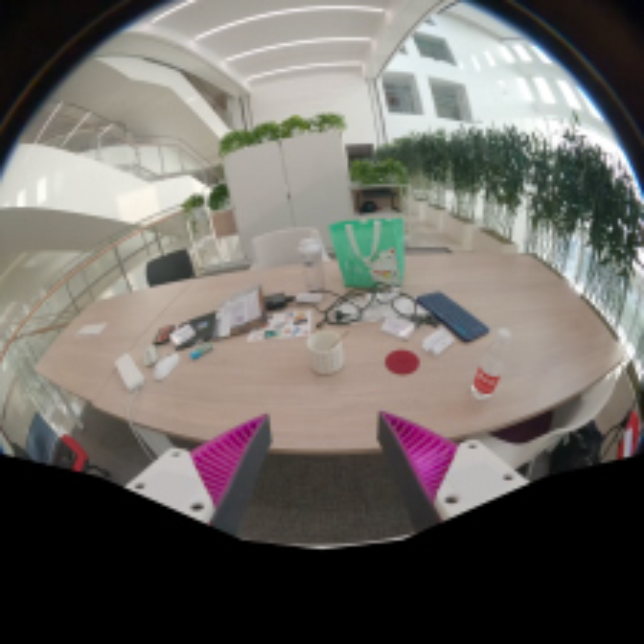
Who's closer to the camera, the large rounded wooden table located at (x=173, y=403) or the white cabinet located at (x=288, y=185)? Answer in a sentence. Looking at the large rounded wooden table located at (x=173, y=403) and the white cabinet located at (x=288, y=185), what sits nearer the lens is the large rounded wooden table.
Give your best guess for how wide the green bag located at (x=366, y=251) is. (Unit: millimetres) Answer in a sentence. In reality, the green bag located at (x=366, y=251) is 243 millimetres wide.
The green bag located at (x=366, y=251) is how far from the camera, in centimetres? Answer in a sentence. The green bag located at (x=366, y=251) appears at a camera distance of 86.4 centimetres.
